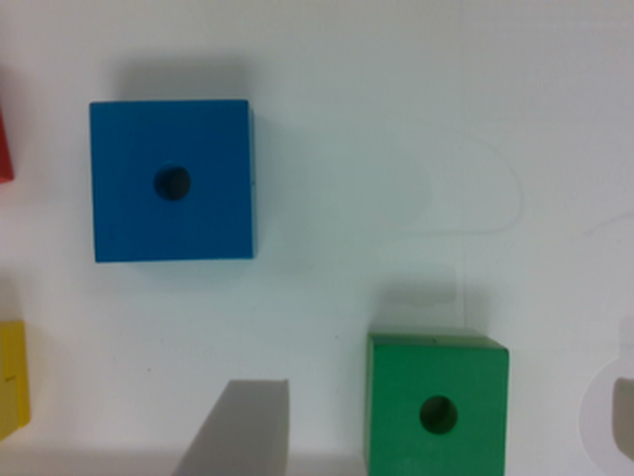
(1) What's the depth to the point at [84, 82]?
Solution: 292 mm
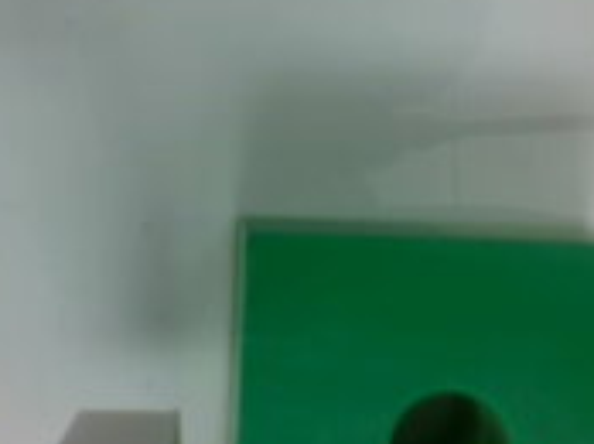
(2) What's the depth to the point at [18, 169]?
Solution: 169 mm
